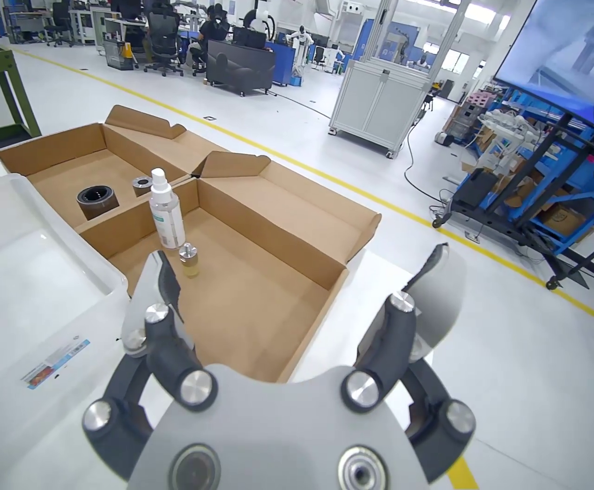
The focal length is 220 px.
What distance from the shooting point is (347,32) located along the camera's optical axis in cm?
610.0

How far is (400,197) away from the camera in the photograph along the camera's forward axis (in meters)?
2.023

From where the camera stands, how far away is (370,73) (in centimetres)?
245.9

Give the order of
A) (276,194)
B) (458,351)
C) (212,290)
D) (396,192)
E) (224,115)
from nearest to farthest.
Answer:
1. (212,290)
2. (276,194)
3. (458,351)
4. (396,192)
5. (224,115)

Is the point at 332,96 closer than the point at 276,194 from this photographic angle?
No

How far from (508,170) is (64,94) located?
14.294 feet

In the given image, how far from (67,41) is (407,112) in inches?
250.09

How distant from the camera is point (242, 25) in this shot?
319.9 centimetres

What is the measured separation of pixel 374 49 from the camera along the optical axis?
2.381 meters

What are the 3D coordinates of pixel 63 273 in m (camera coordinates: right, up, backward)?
(-0.337, -0.055, -0.313)

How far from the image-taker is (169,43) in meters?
3.222

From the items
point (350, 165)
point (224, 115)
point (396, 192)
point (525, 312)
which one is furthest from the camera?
point (224, 115)

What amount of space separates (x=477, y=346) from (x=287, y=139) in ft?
7.815

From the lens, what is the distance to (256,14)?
296.9 cm

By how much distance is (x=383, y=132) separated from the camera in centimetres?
275.0

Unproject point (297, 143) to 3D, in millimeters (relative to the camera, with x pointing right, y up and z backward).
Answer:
(85, 1040, -2457)

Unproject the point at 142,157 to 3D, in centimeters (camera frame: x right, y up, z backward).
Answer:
(-32.6, 17.7, -48.0)

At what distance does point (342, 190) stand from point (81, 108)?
2.609m

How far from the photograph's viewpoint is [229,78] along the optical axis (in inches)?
128.30

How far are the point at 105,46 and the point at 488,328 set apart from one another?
5.798 m

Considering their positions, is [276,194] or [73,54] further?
[73,54]

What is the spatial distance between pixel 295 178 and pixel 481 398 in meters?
1.212

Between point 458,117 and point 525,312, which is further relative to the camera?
point 458,117
